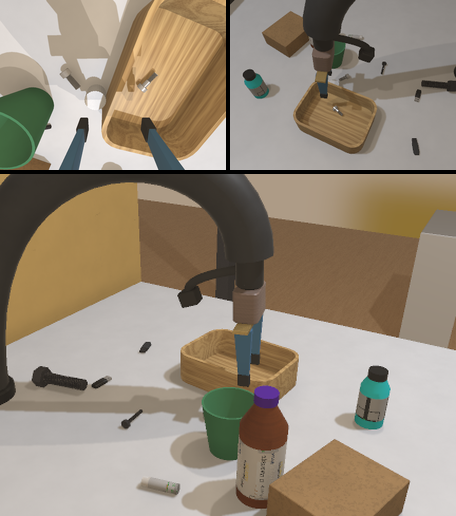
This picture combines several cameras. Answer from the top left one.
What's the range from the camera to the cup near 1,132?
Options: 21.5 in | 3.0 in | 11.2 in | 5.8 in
5.8 in
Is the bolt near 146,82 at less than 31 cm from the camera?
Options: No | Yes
Yes
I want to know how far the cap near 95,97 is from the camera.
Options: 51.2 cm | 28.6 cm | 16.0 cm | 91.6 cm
16.0 cm
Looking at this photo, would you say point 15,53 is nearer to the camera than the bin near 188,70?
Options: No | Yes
Yes
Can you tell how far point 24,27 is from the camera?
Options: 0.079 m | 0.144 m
0.144 m
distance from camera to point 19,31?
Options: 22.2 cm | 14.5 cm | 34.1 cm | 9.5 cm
14.5 cm
